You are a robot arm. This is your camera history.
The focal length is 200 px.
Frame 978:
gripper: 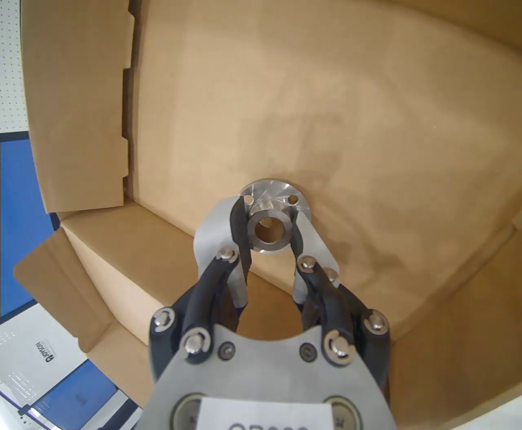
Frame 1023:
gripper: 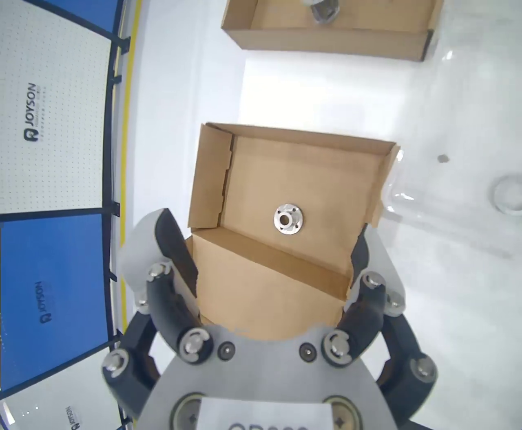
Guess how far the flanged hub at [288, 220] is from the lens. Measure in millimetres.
That's 336 mm.
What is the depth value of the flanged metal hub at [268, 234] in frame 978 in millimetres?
That's 137 mm.
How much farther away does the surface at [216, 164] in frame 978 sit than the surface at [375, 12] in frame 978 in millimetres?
By about 74 mm.
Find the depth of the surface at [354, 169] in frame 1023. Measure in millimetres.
Roughly 290 mm.
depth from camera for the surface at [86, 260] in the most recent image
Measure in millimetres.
1168 mm, roughly.
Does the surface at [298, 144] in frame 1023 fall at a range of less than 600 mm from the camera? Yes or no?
Yes.
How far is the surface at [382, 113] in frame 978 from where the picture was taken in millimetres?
Roughly 102 mm from the viewpoint.
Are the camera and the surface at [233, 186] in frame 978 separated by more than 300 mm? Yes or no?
No.
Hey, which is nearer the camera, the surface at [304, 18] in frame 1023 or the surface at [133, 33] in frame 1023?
That's the surface at [304, 18] in frame 1023.
